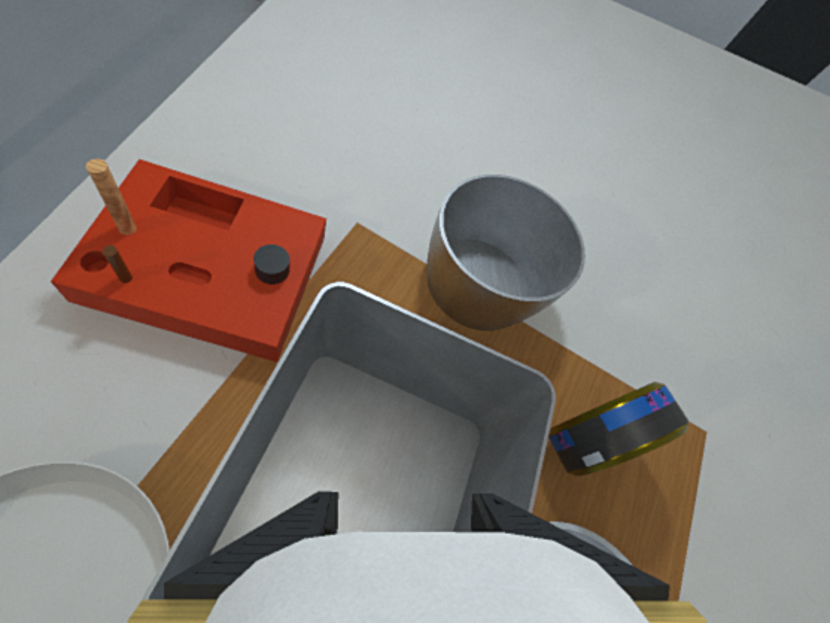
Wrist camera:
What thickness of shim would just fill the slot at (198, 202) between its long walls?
0.032 metres
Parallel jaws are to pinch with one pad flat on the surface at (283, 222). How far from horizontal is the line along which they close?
90°
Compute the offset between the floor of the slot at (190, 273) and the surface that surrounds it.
0.007 metres
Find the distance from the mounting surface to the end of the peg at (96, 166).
0.060 metres
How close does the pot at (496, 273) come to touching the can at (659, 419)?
0.077 metres
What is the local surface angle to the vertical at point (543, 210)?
3°
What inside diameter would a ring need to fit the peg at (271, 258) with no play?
0.025 metres
